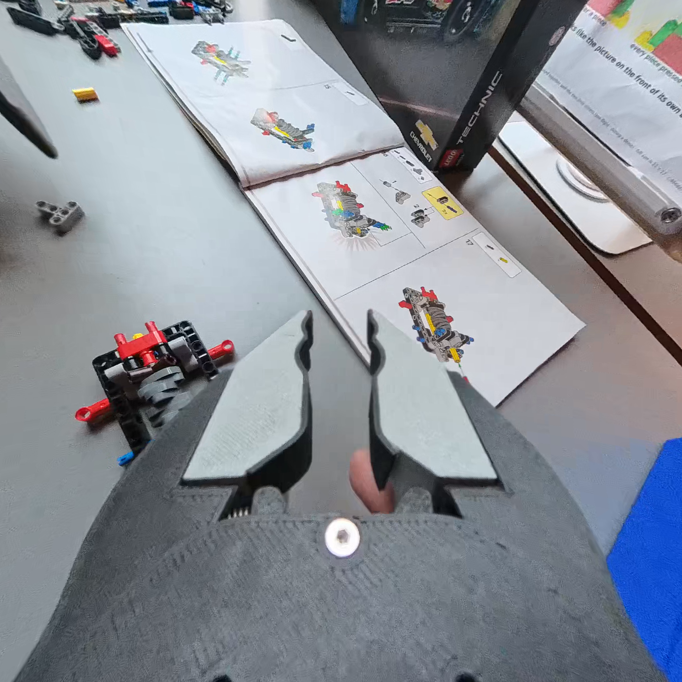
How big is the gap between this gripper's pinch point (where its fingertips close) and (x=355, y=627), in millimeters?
125

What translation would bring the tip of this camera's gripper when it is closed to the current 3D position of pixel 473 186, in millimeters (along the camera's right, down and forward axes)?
(150, -160, 170)

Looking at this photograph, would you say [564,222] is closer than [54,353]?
No

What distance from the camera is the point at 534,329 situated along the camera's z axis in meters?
0.248

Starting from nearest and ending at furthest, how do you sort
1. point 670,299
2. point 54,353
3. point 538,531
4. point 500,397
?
point 538,531 < point 54,353 < point 500,397 < point 670,299

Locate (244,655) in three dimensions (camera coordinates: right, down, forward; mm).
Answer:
(-13, 42, 38)

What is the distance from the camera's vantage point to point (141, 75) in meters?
0.286

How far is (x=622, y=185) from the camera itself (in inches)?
9.89

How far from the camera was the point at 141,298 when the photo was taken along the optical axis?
0.641ft

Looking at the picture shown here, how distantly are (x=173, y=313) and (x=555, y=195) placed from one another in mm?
429

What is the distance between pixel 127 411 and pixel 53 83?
1.049 ft

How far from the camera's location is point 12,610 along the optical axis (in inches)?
4.99

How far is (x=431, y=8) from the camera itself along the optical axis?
26.0 centimetres

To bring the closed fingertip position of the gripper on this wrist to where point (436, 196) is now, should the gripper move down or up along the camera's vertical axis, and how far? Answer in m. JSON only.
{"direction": "up", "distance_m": 0.135}

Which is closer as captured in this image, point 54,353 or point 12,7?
point 54,353

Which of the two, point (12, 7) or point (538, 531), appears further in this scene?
point (12, 7)

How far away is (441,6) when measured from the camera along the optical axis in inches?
9.89

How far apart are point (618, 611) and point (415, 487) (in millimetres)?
34

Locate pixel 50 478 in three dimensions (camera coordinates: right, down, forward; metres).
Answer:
(-0.150, 0.071, 0.148)

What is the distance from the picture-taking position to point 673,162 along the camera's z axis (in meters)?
0.238

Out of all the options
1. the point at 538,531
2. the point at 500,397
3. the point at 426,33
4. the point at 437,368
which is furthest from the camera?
the point at 426,33

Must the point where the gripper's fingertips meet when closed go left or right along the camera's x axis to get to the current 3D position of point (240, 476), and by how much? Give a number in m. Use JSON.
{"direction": "left", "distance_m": 0.022}

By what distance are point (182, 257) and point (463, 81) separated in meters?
0.283

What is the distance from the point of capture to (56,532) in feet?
0.459

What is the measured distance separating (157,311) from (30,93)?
248 mm

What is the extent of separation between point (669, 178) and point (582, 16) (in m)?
0.166

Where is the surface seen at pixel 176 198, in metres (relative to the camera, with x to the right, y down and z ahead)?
(-0.135, -0.117, 0.235)
